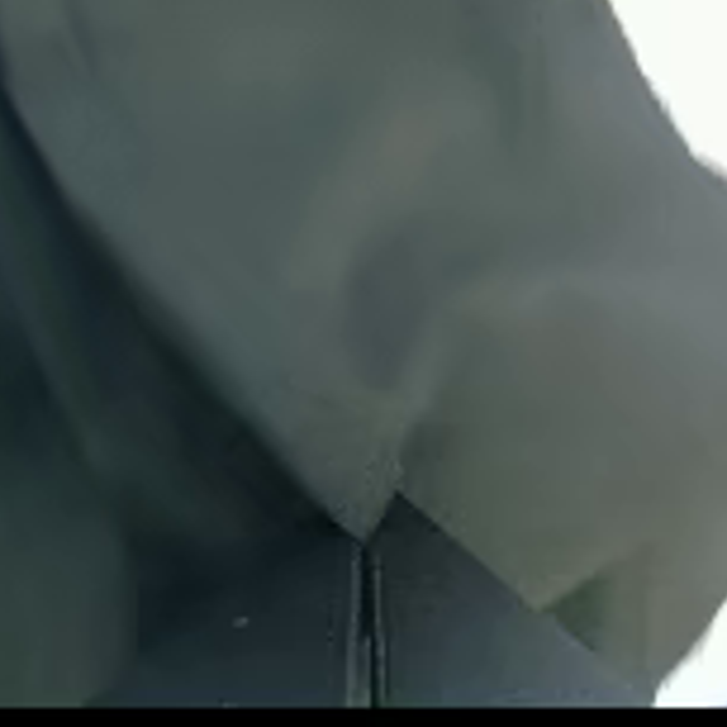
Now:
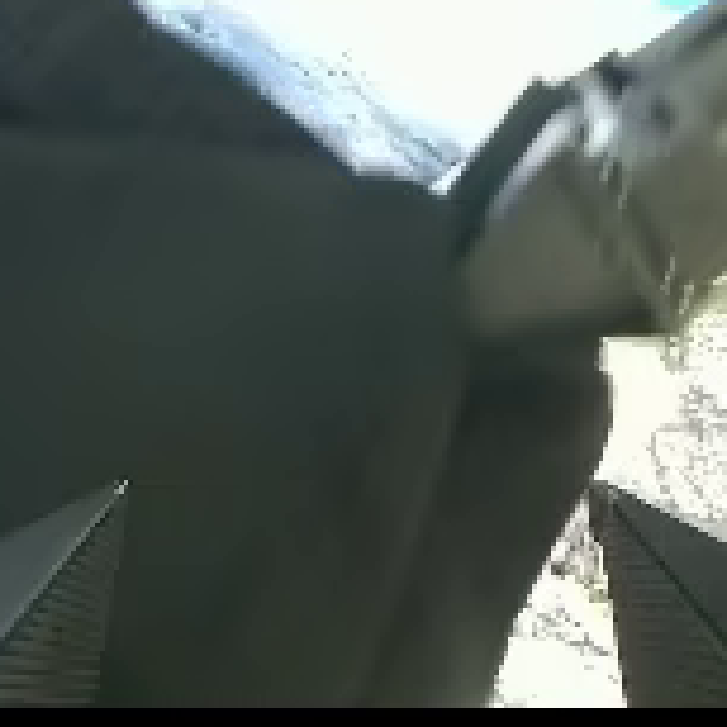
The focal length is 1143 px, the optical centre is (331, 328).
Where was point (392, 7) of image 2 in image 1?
out of view
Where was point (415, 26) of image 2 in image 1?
out of view
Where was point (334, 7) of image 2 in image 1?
out of view
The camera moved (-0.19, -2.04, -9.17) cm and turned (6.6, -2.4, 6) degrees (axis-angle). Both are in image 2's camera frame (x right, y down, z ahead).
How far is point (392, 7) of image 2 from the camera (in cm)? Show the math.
In image 1: out of view, so can't triangulate
Depth by eye ≈ 41.8 cm
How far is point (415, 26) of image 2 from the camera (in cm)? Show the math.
In image 1: out of view, so can't triangulate
Depth by eye ≈ 42.2 cm
